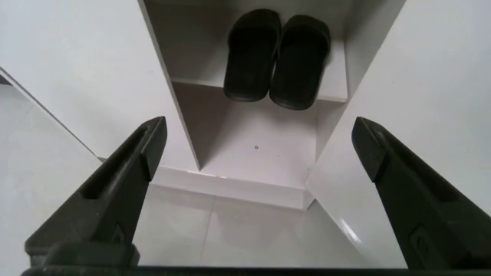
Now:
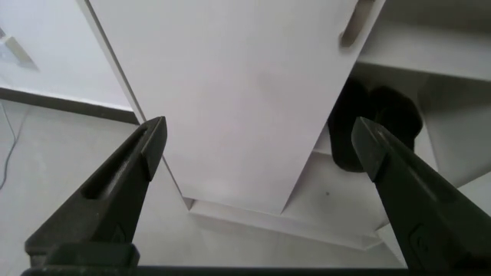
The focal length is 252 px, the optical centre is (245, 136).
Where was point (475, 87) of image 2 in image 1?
out of view
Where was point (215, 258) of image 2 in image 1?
[142, 224]
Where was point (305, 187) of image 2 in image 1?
[232, 141]
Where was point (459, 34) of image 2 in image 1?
out of view
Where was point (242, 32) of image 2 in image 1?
out of view
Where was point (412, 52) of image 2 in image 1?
out of view
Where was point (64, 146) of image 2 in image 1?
out of view
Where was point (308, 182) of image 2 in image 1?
[235, 135]
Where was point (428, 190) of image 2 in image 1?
on the gripper
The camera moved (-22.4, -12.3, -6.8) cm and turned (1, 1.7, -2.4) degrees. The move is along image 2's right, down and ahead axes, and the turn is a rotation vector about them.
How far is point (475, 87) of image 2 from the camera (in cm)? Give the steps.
Same point in image 1: out of view, so can't triangulate
Depth: about 42.3 cm
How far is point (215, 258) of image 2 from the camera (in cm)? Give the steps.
Same point in image 1: (142, 224)
Lens distortion: small
Corrected for the turn = (142, 224) rotated by (-1, -1.7, 2.4) degrees = (129, 225)
Shift in x = 129 - 215 = -86 px
Pixels from centre = 129 - 245 = -116 px
Depth = (focal length * move right - pixels from centre * move ahead) / shift = (252 * (-22.4) - (-116) * (-6.8)) / (-86) = (-5644.8 - 788.8) / (-86) = -6433.6 / (-86) = 74.8 cm
